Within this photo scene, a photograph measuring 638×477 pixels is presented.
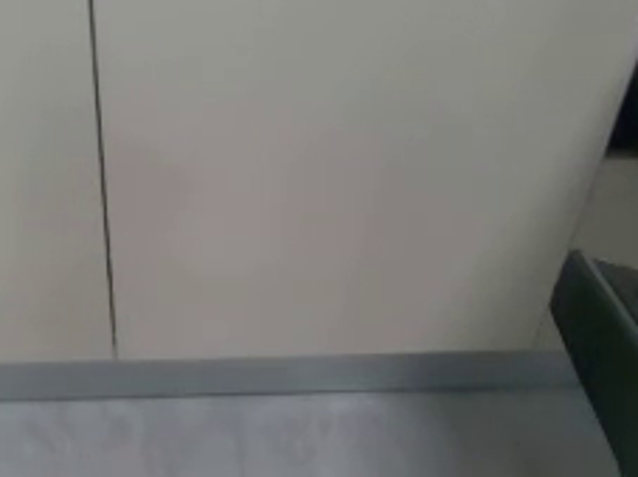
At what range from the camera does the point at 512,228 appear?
842 mm

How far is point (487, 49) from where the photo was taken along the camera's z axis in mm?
729

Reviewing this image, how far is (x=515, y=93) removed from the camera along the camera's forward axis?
758 mm

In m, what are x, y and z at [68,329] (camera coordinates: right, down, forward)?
(-0.236, 0.086, 0.832)

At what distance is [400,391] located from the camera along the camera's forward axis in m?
1.021

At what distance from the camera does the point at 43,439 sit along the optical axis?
0.908 m

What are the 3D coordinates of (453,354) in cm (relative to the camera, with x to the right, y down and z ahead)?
(13.9, 12.7, 100.8)

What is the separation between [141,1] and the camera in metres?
0.652

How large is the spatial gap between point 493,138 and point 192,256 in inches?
10.52

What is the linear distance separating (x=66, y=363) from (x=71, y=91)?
0.970ft

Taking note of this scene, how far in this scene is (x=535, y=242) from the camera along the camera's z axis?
0.858 metres

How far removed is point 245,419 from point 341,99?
391 millimetres

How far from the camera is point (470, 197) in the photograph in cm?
81.5

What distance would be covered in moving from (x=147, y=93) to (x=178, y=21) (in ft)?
0.206

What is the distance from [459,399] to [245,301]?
0.301m

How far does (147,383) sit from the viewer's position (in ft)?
3.151

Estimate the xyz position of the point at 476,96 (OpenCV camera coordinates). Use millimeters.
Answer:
(117, -108, 754)

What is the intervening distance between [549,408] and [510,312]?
17.4 centimetres
